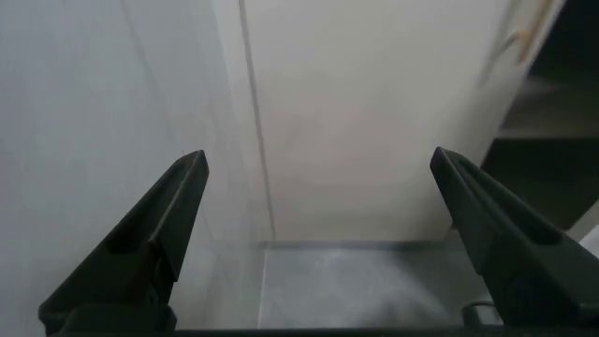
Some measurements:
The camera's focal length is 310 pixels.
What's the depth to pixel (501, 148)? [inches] 20.8 in
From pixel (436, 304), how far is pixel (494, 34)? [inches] 23.4 in
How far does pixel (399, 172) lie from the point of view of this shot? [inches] 22.0 in
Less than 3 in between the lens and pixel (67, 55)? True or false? false
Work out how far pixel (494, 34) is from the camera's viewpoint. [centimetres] 38.6 cm
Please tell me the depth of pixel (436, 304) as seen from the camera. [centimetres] 71.2 cm
